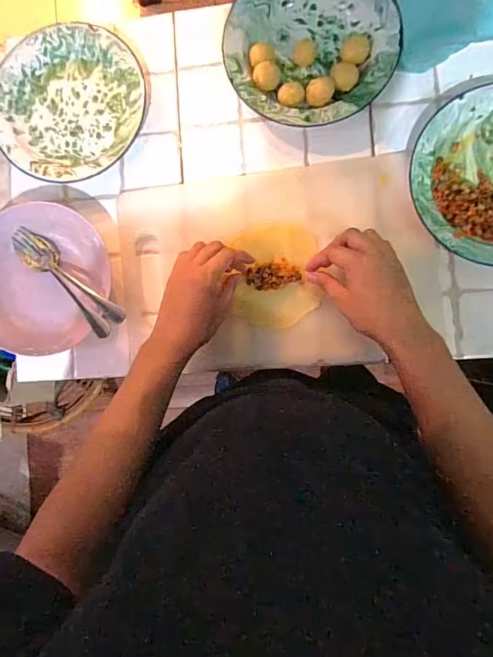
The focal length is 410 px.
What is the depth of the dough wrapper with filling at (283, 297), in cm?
53.3
